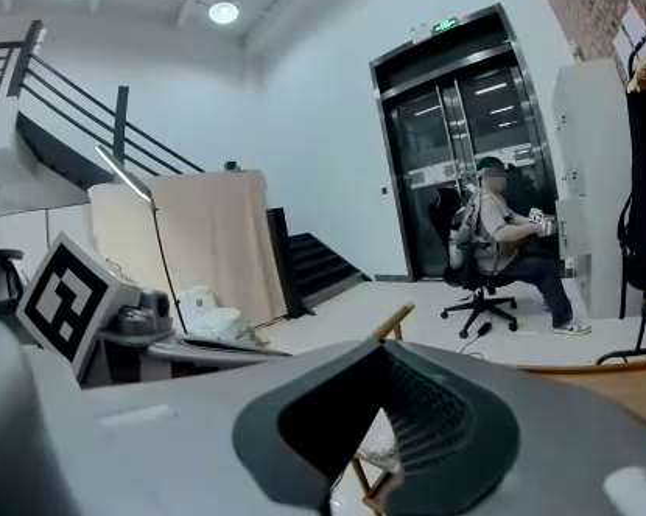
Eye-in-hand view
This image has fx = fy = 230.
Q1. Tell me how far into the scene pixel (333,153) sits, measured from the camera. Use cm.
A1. 341.4 cm

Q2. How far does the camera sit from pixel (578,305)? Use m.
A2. 1.223 m

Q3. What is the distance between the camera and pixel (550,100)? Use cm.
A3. 130.7 cm

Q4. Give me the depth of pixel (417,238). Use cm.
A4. 305.2 cm

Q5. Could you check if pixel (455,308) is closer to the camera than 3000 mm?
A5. Yes

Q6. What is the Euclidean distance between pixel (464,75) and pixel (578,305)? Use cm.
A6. 285.4 cm

